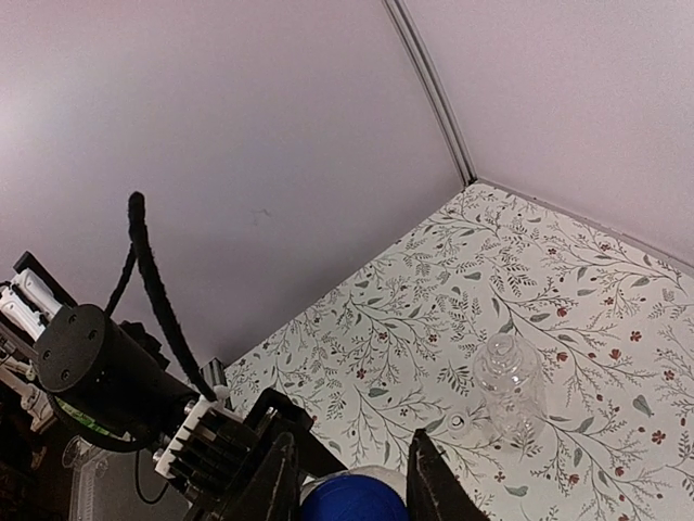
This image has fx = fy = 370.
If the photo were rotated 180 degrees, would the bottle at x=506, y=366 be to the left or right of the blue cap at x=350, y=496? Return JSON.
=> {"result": "left"}
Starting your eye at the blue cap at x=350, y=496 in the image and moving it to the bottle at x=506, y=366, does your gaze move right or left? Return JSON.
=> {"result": "right"}
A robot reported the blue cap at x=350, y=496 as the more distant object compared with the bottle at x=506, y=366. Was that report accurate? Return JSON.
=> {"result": "no"}
